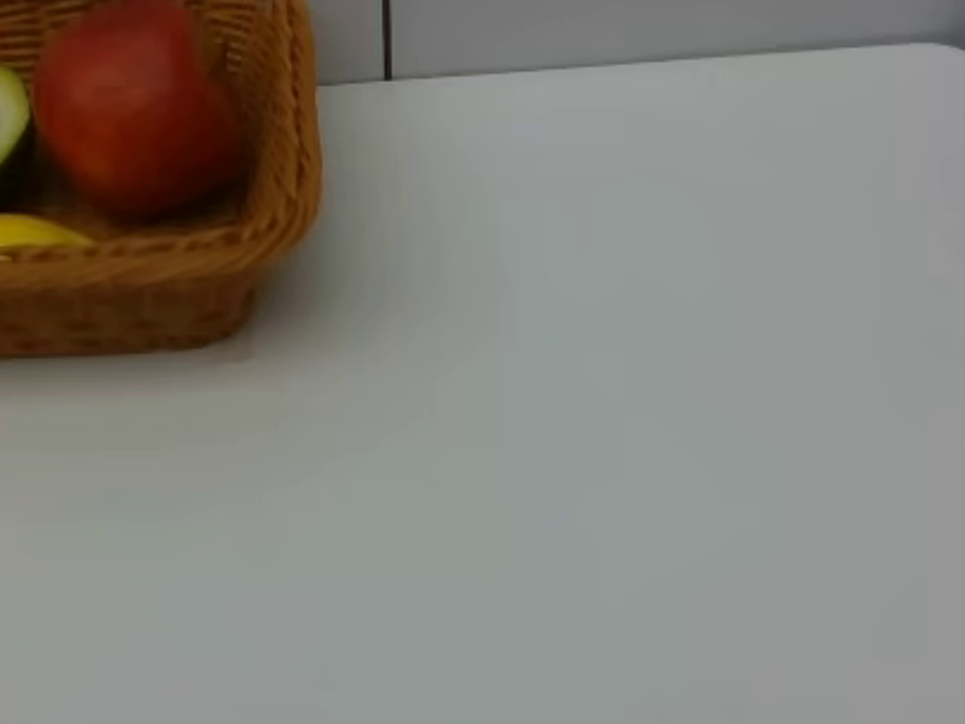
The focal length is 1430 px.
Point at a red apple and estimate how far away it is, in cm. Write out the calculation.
Location: (134, 91)
Edges: (104, 4), (166, 210)
Span in pixels = √((166 − 104)² + (210 − 4)²) = 215 px
Real span ≈ 8.0 cm
Distance = focal length × real span / span in pixels = 1430 × 8.0 / 215 = 53.2 cm
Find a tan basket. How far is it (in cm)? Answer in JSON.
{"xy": [156, 287], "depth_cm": 49.1}
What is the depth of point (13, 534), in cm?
48.7
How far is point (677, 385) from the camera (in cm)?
52.0
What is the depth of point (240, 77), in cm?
61.0
